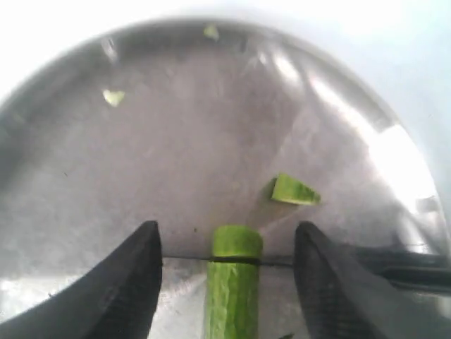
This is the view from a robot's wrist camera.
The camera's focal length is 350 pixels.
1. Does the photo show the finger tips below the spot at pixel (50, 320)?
No.
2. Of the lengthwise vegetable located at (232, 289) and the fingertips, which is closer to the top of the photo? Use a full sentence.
The fingertips are closer to the top edge than the lengthwise vegetable located at (232, 289).
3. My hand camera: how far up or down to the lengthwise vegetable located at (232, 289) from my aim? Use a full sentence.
In the end effector frame, the vertical misalignment between the approach axis and the lengthwise vegetable located at (232, 289) is 0.042 metres down.
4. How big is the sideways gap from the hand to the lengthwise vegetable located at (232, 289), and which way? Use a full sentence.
Measured sideways from the fingers, the position of the lengthwise vegetable located at (232, 289) is 0.002 metres right.
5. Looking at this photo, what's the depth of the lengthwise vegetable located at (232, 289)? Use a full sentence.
From the lens, the lengthwise vegetable located at (232, 289) is about 0.159 metres away.
